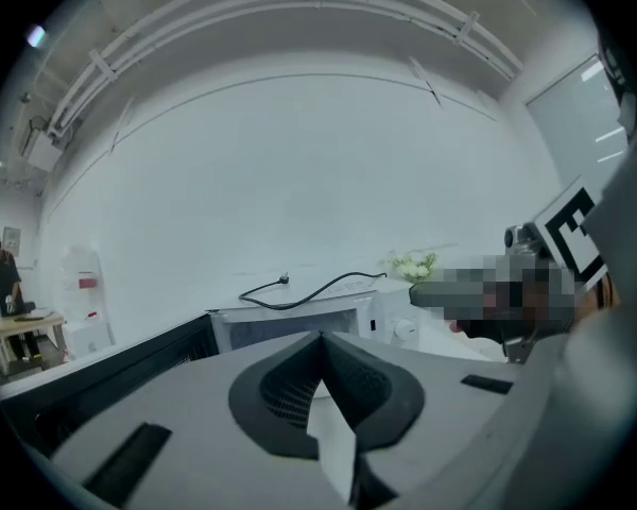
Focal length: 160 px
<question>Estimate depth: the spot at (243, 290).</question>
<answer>61.2 cm</answer>
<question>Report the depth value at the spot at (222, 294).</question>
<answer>61.0 cm</answer>
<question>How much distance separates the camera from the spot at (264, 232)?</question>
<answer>62.5 cm</answer>
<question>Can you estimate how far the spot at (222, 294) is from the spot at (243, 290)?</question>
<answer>10.2 cm</answer>
